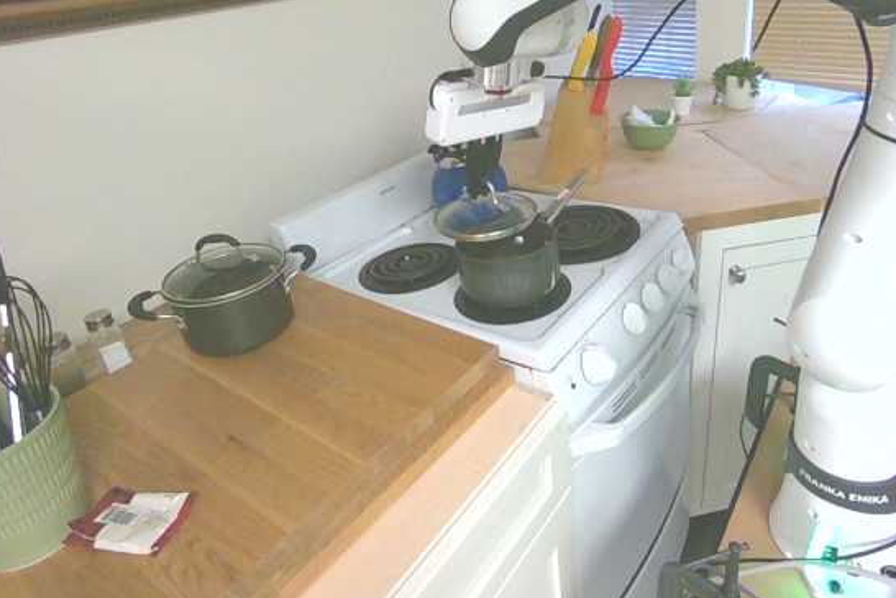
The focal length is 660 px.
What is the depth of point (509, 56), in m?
0.750
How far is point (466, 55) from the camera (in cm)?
75.4
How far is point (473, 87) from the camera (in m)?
0.879
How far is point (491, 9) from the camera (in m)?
0.711
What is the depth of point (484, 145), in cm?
93.9
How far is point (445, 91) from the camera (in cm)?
85.7
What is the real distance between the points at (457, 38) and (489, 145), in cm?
22.6
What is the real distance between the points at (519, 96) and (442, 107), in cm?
14.1
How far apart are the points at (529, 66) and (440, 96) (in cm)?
13.8
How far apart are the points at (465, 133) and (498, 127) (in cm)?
6.1
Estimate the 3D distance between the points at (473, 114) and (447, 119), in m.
0.046
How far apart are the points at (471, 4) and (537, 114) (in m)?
0.284
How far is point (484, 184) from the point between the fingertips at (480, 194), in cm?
2.4
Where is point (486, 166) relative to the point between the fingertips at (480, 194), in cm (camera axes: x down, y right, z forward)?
-4.0, 1.1, -2.9
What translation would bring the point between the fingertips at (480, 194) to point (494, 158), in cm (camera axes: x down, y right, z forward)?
-5.2, 2.2, -2.3
